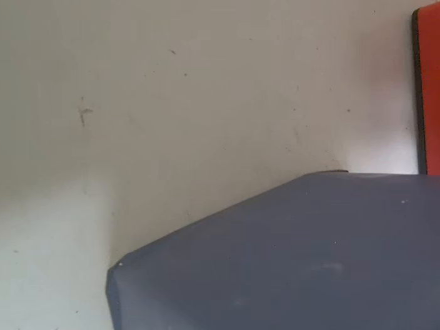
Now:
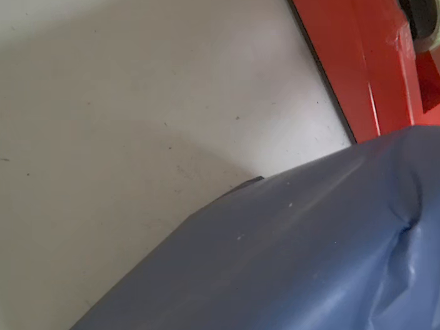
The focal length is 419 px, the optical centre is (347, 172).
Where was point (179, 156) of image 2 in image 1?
[297, 120]
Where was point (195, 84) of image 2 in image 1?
[328, 65]
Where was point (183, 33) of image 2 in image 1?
[333, 19]
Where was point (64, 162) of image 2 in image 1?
[213, 79]
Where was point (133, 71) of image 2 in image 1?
[289, 30]
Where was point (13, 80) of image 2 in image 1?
out of view
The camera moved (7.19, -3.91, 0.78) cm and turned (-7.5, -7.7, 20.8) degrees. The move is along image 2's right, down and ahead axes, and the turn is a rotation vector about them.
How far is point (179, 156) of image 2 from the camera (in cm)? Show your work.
Match in image 1: (297, 120)
Lens distortion: small
Without the rotation = (297, 120) rotated by (7.5, 7.7, -20.8) degrees = (327, 76)
Disparity in x = 327 - 179 = 148 px
Pixels from centre = 327 - 347 = -20 px
Depth = (focal length × move right - pixels from centre × move ahead) / disparity = (419 × 7.19 - (-20) × 0.78) / 148 = (3012.61 - (-15.6)) / 148 = 3028.21 / 148 = 20.5 cm
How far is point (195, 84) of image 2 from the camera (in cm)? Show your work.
Match in image 1: (328, 65)
Lens distortion: small, but non-square pixels can throw off triangulation
Depth by eye ≈ 21.1 cm
